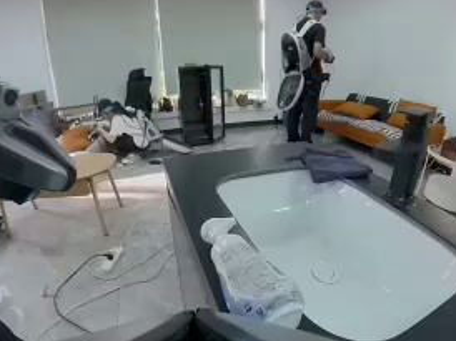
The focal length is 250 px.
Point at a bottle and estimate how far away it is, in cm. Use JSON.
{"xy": [253, 278], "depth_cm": 22.4}
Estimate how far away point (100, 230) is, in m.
1.678
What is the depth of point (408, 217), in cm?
38.1
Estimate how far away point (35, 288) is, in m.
1.188
